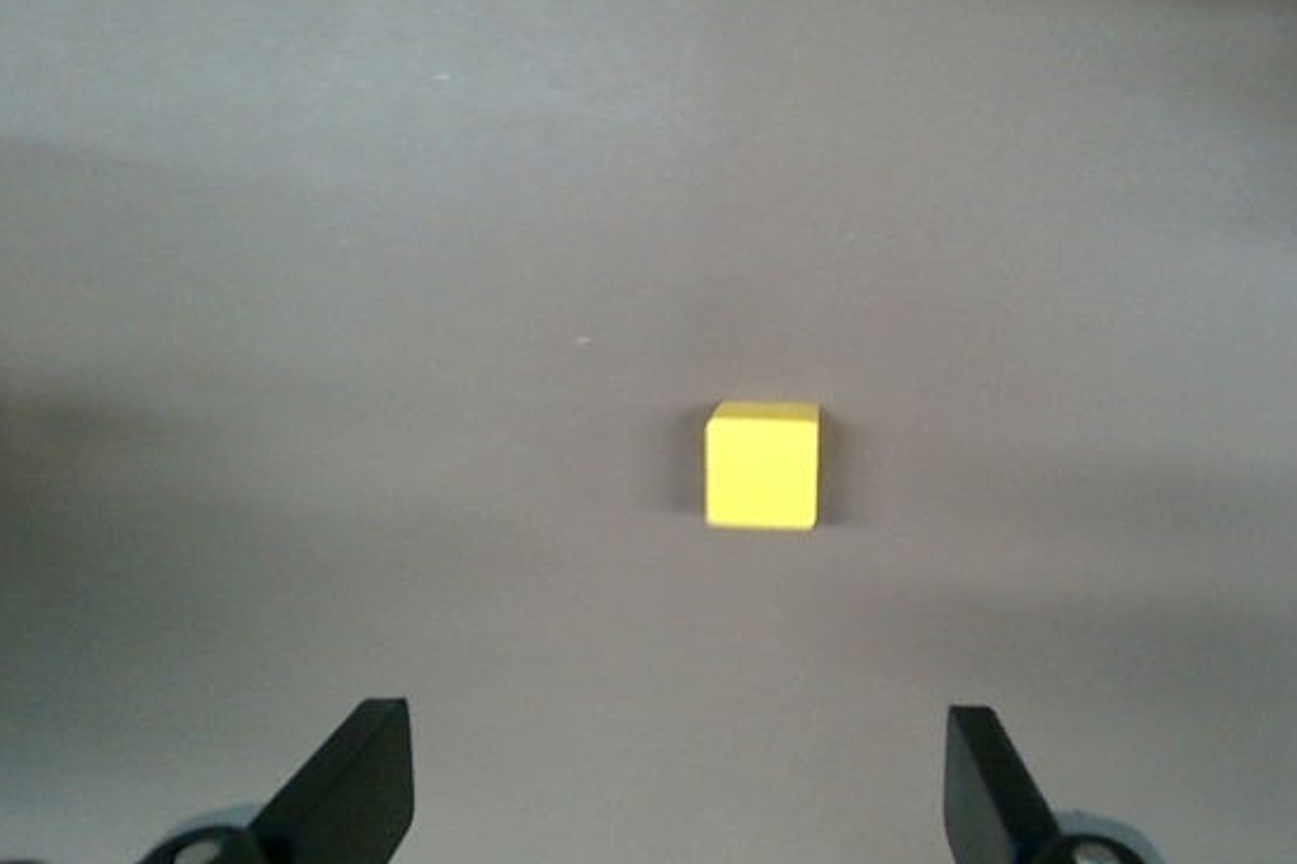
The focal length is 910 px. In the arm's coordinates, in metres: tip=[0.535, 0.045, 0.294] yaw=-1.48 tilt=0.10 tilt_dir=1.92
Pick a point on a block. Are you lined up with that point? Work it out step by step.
Block: pixel (763, 467)
Spot straight below the gripper: (773, 446)
Error right in the picture: about -0.005 m
Error up in the picture: about -0.010 m
Picture right, in the arm's axes = (cos(yaw), sin(yaw)) = (cos(-1.48), sin(-1.48)) = (0.091, -0.996)
Picture up, in the arm's axes = (-sin(yaw), cos(yaw)) = (0.996, 0.091)
Move = error right * picture right + error up * picture up = -0.005 * (0.091, -0.996) + (-0.010) * (0.996, 0.091) = (-0.010, 0.004) m
Goal = tip + move = (0.535, 0.045) + (-0.010, 0.004) = (0.525, 0.049) m
Distance to move = sqrt((-0.010)^2 + 0.004^2) = 0.011 m
Lined up (within 0.02 m)? 0.011 < 0.02, so yes
